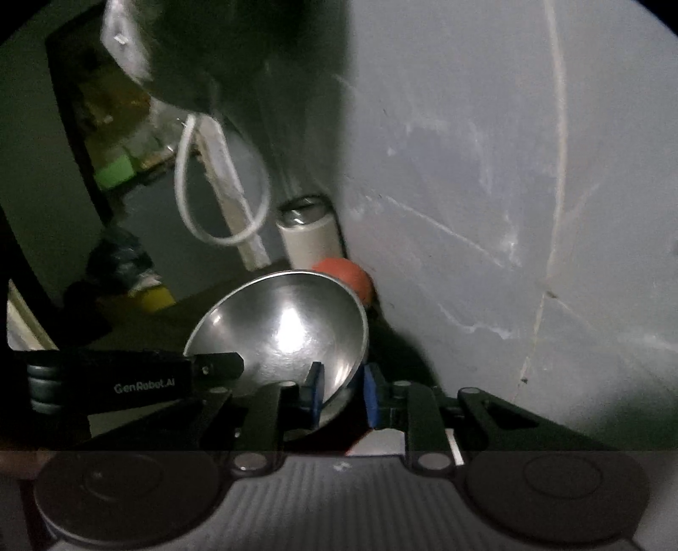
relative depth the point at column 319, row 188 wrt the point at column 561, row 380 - 26.7 centimetres.
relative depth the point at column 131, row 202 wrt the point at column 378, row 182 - 59.6 centimetres.
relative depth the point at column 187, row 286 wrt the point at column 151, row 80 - 83.7 centimetres.
